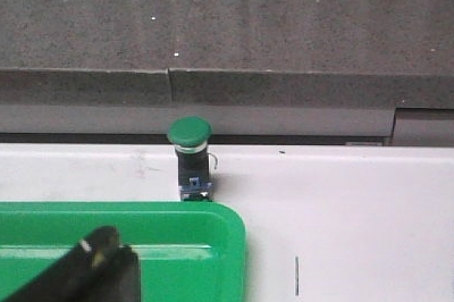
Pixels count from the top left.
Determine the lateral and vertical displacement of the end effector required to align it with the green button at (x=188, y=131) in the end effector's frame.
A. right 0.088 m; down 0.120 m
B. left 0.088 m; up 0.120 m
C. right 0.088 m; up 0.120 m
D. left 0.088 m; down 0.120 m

D

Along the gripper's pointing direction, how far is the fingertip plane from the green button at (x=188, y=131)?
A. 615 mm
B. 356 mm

B

